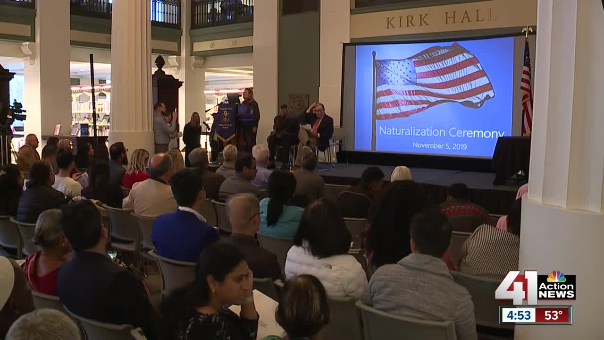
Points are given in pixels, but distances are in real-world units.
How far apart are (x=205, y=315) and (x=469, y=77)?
31.5ft

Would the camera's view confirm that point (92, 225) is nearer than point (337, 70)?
Yes

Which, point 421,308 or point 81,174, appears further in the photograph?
point 81,174

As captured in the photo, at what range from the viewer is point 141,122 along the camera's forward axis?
29.7ft

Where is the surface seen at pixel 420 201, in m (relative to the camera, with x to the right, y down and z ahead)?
(0.65, 0.17, 3.36)

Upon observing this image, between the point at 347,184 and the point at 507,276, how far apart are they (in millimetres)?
6188

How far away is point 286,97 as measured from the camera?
14.1 metres

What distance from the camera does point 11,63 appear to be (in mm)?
20344

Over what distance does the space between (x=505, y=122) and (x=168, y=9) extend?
11402 millimetres

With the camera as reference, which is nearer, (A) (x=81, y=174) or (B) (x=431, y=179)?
(A) (x=81, y=174)

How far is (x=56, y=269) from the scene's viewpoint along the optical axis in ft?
9.79

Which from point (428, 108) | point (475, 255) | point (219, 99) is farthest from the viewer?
point (219, 99)

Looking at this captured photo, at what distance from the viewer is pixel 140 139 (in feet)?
29.6

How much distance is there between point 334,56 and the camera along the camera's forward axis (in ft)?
42.7

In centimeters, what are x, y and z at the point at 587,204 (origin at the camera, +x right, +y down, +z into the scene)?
(114, 14, 245)

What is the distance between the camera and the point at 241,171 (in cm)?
573

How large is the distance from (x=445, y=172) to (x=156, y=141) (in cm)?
493

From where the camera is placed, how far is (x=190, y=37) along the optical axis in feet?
59.9

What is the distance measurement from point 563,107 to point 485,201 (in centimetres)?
511

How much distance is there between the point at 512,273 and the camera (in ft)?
9.16

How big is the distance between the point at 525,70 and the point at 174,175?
7137 millimetres

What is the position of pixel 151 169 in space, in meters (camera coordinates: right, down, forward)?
(-1.24, 0.00, 5.03)

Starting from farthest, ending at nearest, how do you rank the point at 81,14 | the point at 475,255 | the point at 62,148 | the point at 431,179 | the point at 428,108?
the point at 81,14
the point at 428,108
the point at 431,179
the point at 62,148
the point at 475,255
